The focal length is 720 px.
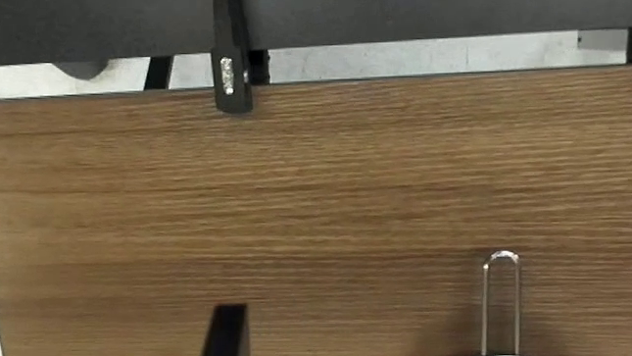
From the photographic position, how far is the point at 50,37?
0.436 m

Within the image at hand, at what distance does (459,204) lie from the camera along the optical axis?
44.0cm

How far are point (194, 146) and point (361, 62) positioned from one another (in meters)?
0.315

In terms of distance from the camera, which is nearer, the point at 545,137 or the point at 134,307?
the point at 545,137

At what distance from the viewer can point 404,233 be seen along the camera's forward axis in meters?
0.446

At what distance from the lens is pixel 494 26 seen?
1.363 ft

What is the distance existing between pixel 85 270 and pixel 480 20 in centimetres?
28.8

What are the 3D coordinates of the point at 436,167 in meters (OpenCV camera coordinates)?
(0.073, -0.006, 0.436)

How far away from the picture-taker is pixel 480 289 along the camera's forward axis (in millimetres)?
450

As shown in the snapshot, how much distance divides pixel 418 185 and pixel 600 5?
0.141 m

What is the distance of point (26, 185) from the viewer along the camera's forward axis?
1.491ft

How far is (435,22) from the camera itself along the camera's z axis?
16.40 inches

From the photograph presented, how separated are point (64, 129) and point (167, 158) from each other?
0.065 m

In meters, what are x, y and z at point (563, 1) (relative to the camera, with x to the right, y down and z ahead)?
(0.138, -0.097, 0.409)

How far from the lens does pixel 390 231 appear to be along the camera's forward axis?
446mm

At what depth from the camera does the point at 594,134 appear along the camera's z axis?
42.6 cm

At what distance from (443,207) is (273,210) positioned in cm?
10.5

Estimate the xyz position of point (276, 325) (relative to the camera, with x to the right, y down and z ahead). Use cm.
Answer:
(-2.6, 9.6, 46.4)

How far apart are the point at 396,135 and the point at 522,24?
94 millimetres
